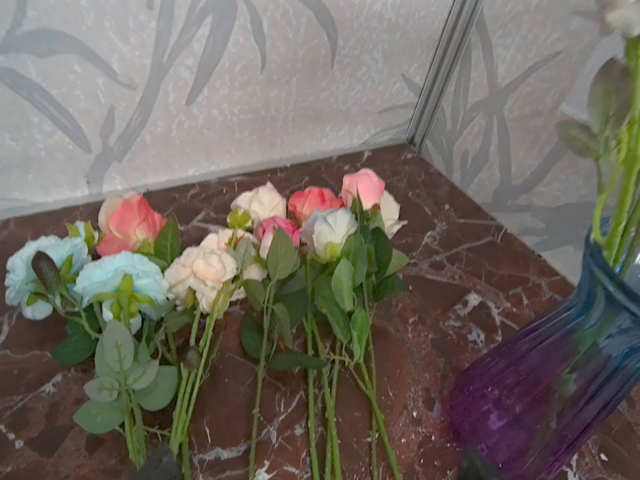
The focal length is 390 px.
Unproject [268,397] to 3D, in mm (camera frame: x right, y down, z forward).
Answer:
(-49, 140, 366)

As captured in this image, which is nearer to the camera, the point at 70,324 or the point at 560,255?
the point at 70,324

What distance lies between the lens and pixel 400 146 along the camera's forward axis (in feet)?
2.50

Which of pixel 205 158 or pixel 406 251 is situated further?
pixel 205 158

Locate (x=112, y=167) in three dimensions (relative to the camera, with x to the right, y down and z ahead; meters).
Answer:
(-0.281, -0.091, 0.527)

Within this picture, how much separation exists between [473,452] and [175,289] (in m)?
0.34

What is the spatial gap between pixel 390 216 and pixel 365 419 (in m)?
0.24

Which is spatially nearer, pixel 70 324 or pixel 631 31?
pixel 631 31

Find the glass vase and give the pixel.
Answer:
(605,372)

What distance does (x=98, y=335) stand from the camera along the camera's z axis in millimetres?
346

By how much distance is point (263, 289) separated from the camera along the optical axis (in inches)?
16.32

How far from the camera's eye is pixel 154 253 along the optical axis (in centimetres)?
43.3

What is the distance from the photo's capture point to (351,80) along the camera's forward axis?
26.25 inches

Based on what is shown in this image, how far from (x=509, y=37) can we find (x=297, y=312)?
564mm

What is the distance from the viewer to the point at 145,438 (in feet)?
0.99

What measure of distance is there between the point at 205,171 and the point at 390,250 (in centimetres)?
32.4

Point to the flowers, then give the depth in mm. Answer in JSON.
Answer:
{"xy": [202, 269], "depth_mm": 383}

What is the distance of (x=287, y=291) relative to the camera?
0.43 metres

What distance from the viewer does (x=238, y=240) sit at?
44.4cm
